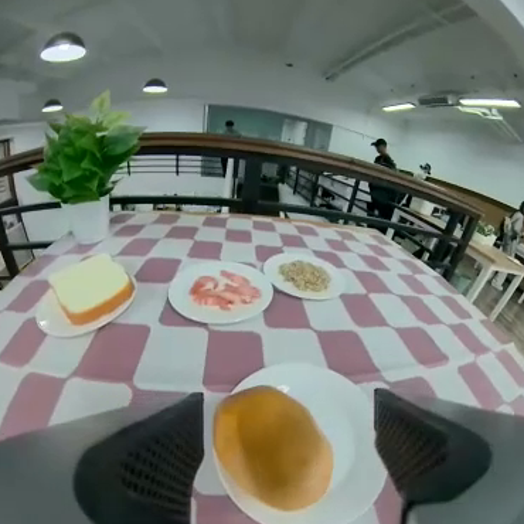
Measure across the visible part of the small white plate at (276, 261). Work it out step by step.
Real size: about 15.3 cm
Opposite edges: (263, 266), (343, 285)
Apparent size = sqrt((343 - 263)^2 + (285 - 266)^2) = 82 px
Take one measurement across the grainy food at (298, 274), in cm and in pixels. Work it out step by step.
Real size: about 9.6 cm
Opposite edges: (279, 268), (329, 284)
Apparent size = sqrt((329 - 279)^2 + (284 - 268)^2) = 52 px
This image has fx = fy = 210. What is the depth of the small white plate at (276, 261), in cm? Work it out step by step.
Distance = focal length * real size / apparent size = 210 * 15.3 / 82 = 39.2 cm
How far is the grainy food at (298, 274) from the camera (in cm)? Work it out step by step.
Distance = focal length * real size / apparent size = 210 * 9.6 / 52 = 38.8 cm
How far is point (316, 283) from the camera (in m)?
0.37
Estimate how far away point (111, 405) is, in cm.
15.3
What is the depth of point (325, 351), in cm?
26.2
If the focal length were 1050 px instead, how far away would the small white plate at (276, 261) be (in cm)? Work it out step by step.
Distance = focal length * real size / apparent size = 1050 * 15.3 / 82 = 195.9 cm
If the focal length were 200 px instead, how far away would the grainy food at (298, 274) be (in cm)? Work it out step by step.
Distance = focal length * real size / apparent size = 200 * 9.6 / 52 = 36.9 cm
